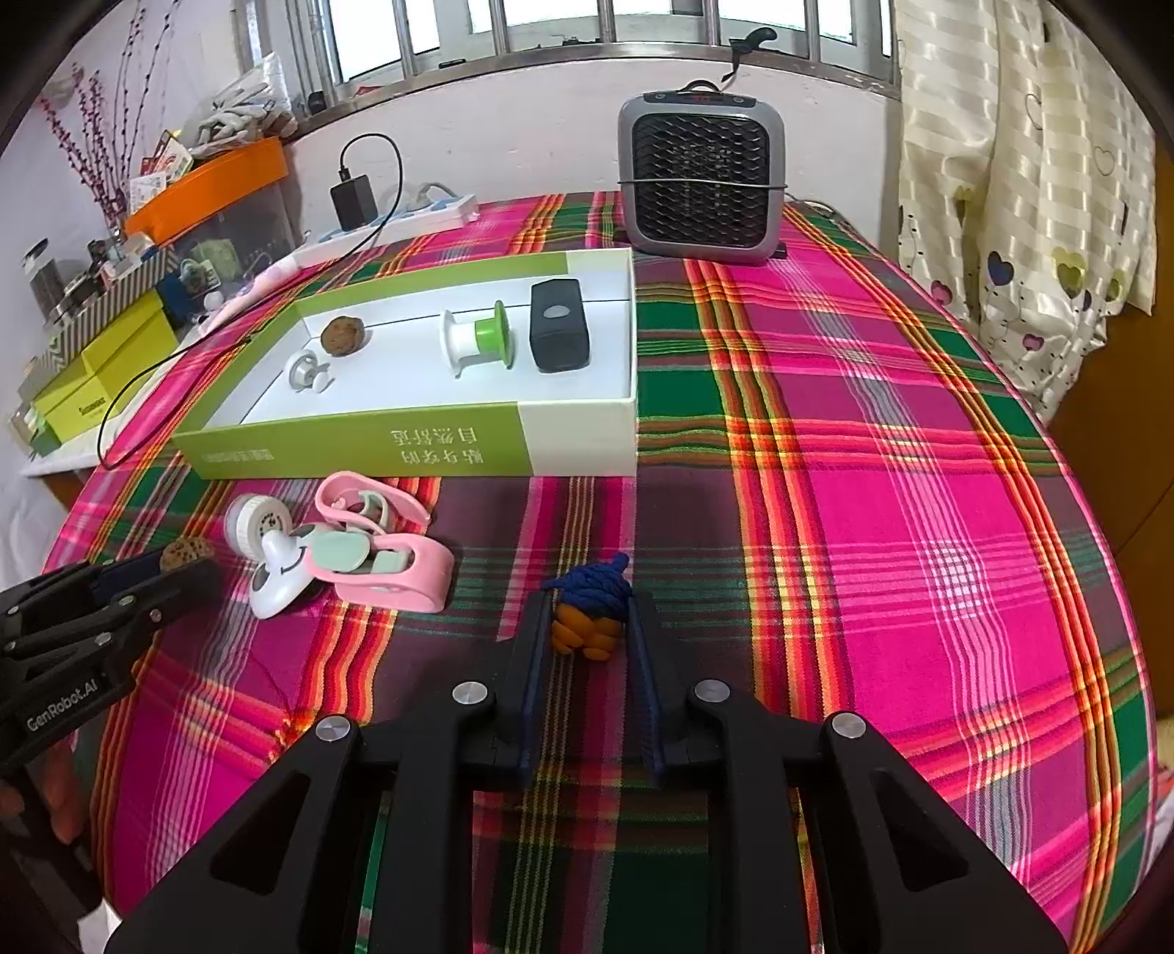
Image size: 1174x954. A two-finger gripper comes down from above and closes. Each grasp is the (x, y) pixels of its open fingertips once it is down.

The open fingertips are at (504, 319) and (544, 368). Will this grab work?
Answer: No

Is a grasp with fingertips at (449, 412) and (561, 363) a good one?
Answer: No

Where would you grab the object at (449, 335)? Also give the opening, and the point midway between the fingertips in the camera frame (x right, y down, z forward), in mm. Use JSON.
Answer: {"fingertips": [[430, 381], [532, 338]], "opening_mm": 55, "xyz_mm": [-50, -65, 211]}

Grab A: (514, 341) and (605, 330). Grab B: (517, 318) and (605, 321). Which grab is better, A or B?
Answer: B

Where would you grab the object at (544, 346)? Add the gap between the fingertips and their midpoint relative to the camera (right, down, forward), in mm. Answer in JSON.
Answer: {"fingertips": [[508, 330], [623, 348]], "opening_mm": 67, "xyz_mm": [-11, -78, 221]}

